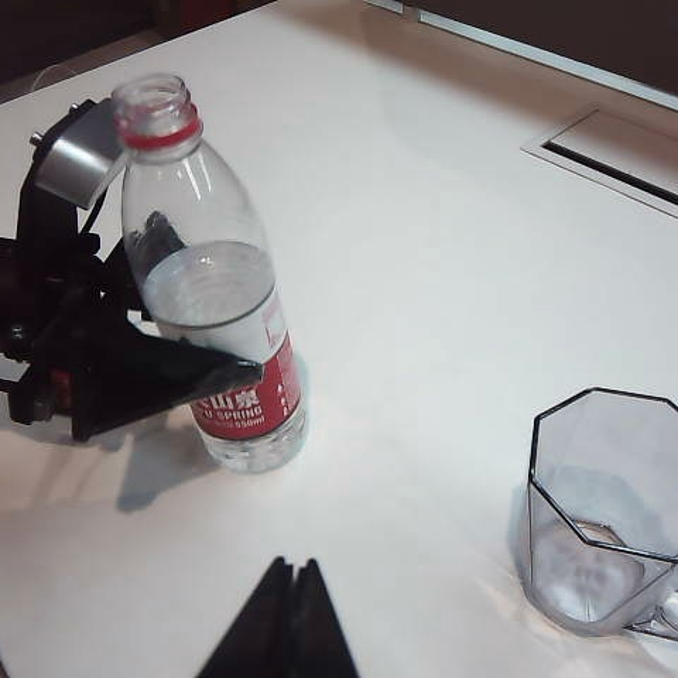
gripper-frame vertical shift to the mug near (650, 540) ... down by 6.6 inches
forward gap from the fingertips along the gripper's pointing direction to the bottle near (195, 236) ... 6.8 inches
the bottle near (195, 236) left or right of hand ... left
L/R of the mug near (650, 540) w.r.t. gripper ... right
